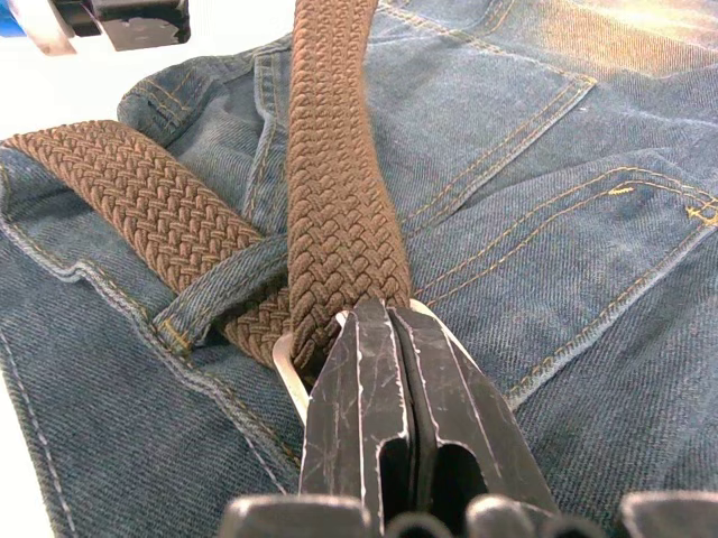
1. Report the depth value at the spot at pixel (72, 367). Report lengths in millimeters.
The camera is 115 mm from the spot at pixel (72, 367).
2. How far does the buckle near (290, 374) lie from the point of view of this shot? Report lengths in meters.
The camera is 0.098 m from the buckle near (290, 374).
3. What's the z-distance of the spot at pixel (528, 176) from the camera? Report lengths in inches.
The depth is 6.6 in.
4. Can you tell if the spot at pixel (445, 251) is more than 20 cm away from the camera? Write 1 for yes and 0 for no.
0
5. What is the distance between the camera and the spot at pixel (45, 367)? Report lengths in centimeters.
That's 11.5 cm.
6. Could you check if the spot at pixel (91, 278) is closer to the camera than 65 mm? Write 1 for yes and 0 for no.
0
